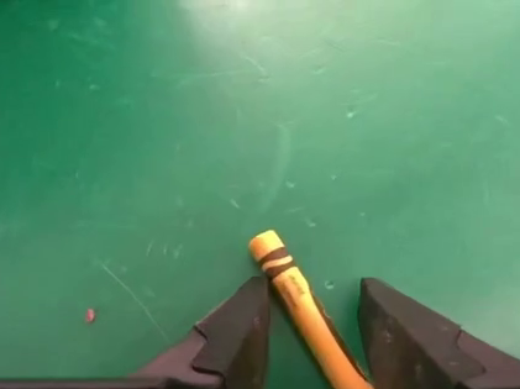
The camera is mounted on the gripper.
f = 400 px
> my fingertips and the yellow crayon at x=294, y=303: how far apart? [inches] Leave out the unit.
0.5
